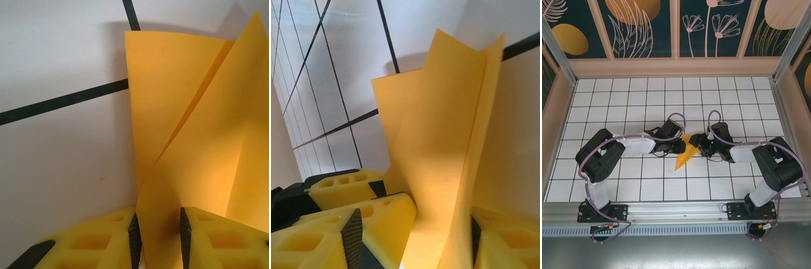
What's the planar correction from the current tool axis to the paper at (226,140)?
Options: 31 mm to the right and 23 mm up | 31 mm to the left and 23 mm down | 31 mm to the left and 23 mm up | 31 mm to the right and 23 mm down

31 mm to the right and 23 mm up

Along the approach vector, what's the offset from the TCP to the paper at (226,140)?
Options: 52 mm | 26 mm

26 mm

